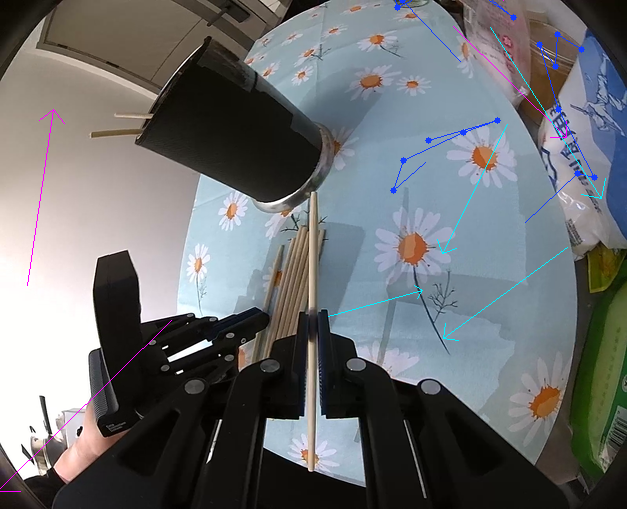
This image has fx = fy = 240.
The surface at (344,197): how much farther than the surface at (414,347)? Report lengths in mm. Approximately 58 mm
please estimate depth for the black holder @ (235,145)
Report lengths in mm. Approximately 162 mm
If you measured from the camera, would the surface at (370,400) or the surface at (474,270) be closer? The surface at (370,400)
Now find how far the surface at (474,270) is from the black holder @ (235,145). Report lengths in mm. Approximately 195 mm
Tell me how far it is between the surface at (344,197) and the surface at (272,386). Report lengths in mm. Approximately 173 mm
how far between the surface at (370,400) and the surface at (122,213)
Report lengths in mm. Approximately 1486 mm
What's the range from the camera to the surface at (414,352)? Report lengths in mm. Approximately 151 mm
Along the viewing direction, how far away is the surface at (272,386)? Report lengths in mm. Approximately 75 mm
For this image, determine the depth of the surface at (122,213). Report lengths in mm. Approximately 1034 mm
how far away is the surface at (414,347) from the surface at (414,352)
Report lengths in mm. Approximately 4 mm
